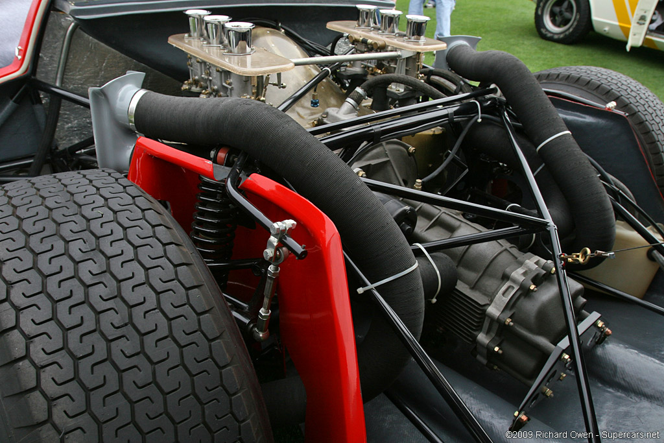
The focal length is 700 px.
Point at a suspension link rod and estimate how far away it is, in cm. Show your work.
Position in the image: (253, 209)
Edges: (229, 173), (300, 258)
Apparent size = √((300 - 229)² + (258 - 173)²) = 111 px
Real size ≈ 16.3 cm
Depth = focal length · real size / apparent size = 700 · 16.3 / 111 = 102.8 cm
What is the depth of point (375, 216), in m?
1.07
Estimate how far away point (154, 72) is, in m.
2.01
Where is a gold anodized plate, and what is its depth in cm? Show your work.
Position in the image: (233, 61)
Edges: (168, 42), (294, 67)
Apparent size = √((294 - 168)² + (67 - 42)²) = 128 px
Real size ≈ 28.5 cm
Depth = focal length · real size / apparent size = 700 · 28.5 / 128 = 155.9 cm
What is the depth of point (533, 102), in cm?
154.0
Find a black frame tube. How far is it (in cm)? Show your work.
Position in the image: (399, 111)
Edges: (308, 131), (495, 89)
Apparent size = √((495 - 308)² + (131 - 89)²) = 192 px
Real size ≈ 41.5 cm
Depth = focal length · real size / apparent size = 700 · 41.5 / 192 = 151.3 cm
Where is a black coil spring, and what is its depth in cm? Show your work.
Position in the image: (214, 222)
Edges: (211, 180), (220, 282)
Apparent size = √((220 - 211)² + (282 - 180)²) = 102 px
Real size ≈ 17.3 cm
Depth = focal length · real size / apparent size = 700 · 17.3 / 102 = 118.7 cm
